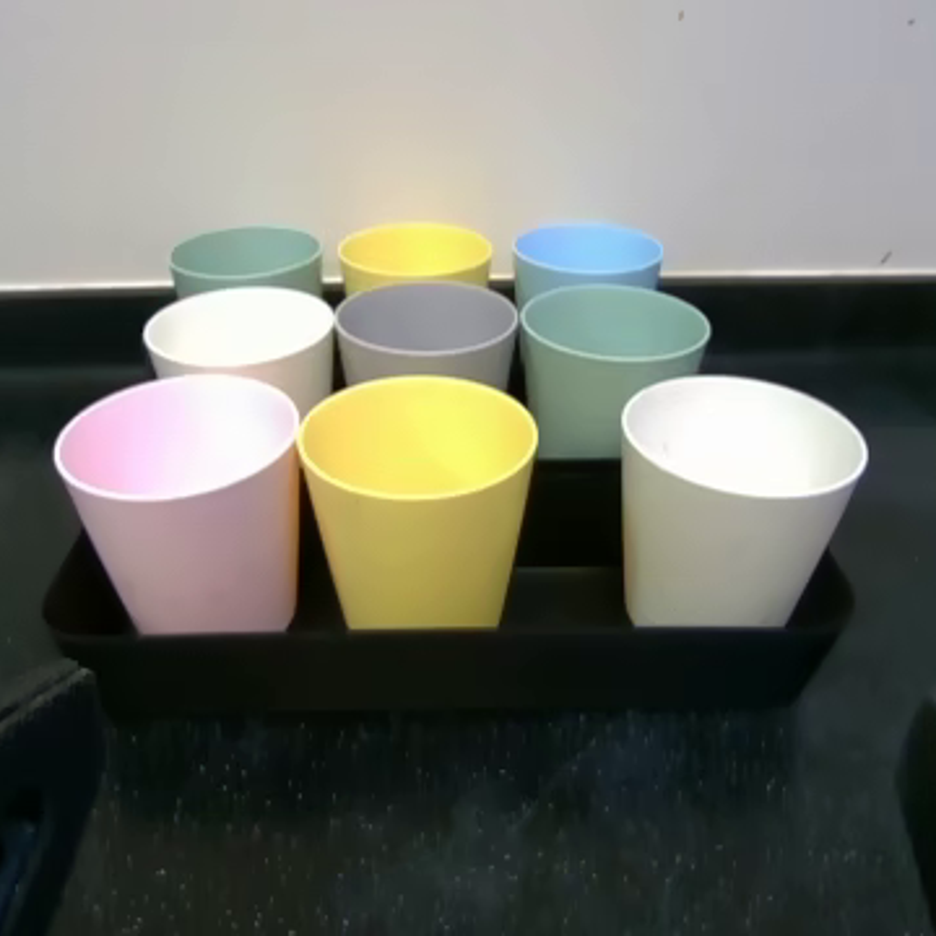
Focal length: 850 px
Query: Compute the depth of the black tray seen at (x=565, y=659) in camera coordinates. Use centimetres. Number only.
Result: 26.5
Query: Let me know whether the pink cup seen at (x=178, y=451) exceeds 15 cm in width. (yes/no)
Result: No
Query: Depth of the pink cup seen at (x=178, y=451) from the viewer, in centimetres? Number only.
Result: 29.0
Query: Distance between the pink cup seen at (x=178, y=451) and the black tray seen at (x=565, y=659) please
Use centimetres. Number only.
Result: 14.8
